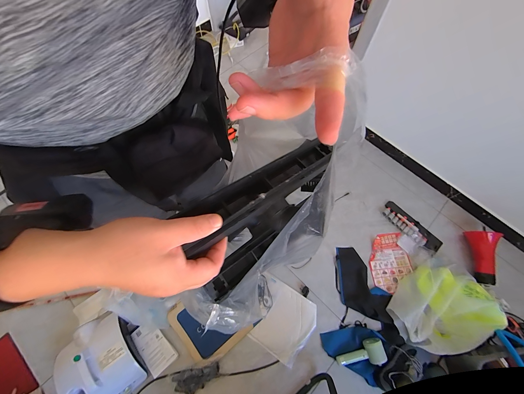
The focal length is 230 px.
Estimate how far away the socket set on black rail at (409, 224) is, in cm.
118.8
